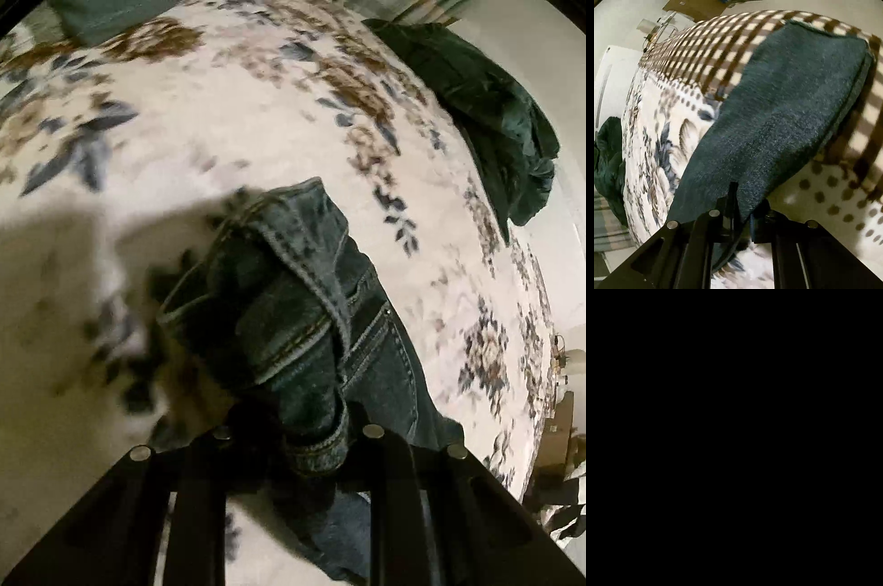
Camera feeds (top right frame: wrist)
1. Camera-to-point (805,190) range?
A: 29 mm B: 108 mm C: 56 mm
B
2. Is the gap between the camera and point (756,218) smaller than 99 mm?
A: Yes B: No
A
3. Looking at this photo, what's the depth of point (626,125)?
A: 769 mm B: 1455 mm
A
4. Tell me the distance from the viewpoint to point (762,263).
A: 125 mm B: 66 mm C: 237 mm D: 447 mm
A
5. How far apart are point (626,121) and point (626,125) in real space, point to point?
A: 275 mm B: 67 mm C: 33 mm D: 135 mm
C
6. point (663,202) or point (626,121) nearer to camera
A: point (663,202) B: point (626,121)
A
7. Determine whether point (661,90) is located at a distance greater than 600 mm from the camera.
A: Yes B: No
B
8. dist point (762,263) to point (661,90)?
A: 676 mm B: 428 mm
B
